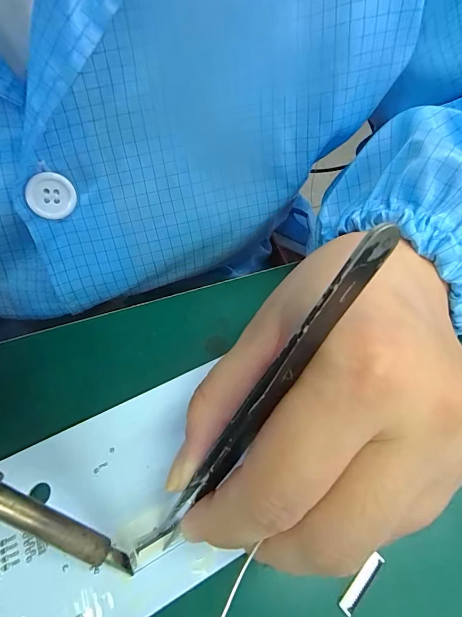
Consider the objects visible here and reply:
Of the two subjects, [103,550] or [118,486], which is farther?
[118,486]

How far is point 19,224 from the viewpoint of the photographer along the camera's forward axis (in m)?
0.156

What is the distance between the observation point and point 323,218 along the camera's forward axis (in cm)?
16.8

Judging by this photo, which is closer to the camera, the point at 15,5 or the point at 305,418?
the point at 305,418

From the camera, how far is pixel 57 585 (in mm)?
124

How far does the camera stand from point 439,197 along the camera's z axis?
0.417 feet

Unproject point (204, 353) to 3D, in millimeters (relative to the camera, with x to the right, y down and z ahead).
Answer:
(-13, 23, 175)

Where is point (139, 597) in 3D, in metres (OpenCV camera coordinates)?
(-0.032, 0.099, 0.123)

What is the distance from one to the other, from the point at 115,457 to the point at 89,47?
0.504 feet

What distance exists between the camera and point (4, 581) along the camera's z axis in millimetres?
124

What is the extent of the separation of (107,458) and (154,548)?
3.8 cm

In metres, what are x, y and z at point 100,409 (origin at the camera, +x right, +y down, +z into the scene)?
(-0.058, 0.045, 0.157)

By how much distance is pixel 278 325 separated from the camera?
0.112 meters

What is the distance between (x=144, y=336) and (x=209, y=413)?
80 millimetres

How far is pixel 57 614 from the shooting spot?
12.0cm

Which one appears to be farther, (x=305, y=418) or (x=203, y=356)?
(x=203, y=356)

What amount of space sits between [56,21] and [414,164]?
0.134 meters

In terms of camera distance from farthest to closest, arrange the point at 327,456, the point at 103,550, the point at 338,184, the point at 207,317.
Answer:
the point at 207,317
the point at 338,184
the point at 103,550
the point at 327,456

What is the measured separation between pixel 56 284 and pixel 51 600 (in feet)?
0.429

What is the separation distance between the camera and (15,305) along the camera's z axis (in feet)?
0.608

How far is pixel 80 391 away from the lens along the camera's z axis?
161 millimetres

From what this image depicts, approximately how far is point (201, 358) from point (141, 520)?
2.76 inches

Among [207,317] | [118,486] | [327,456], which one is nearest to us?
[327,456]
